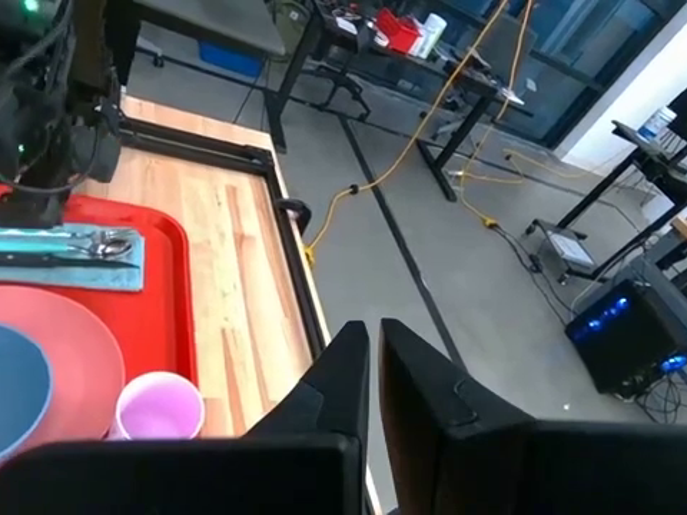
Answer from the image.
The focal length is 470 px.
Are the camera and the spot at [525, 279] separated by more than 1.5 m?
yes

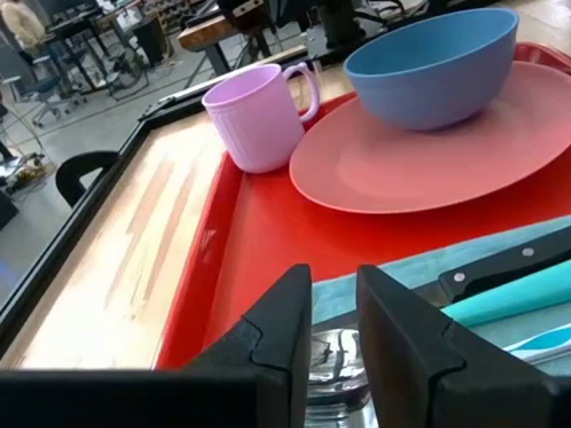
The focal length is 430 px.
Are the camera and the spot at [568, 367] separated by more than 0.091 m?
yes

